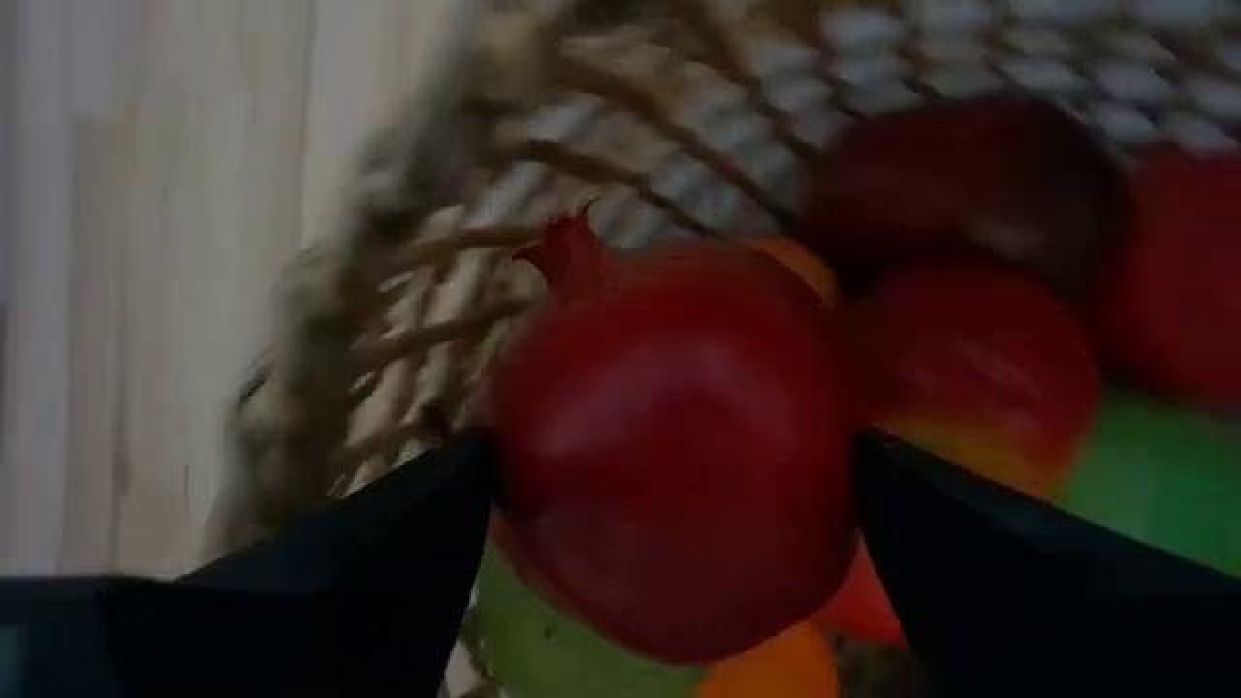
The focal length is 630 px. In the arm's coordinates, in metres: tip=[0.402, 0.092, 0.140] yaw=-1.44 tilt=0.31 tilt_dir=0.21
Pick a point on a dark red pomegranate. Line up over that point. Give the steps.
Dark red pomegranate: pixel (669, 427)
Where the gripper would land: (682, 464)
Error right in the picture ≈ -0.002 m
Error up in the picture ≈ 0.007 m
Picture right, in the arm's axes = (cos(yaw), sin(yaw)) = (cos(-1.44), sin(-1.44)) = (0.130, -0.991)
Picture up, in the arm's axes = (-sin(yaw), cos(yaw)) = (0.991, 0.130)
Move = error right × picture right + error up × picture up = -0.002 × (0.130, -0.991) + 0.007 × (0.991, 0.130) = (0.007, 0.003) m
Goal = tip + move = (0.402, 0.092) + (0.007, 0.003) = (0.409, 0.095) m
Length of the move = √(0.007² + 0.003²) = 0.008 m
Lined up already (within 0.02 m)? 0.008 < 0.02, so yes
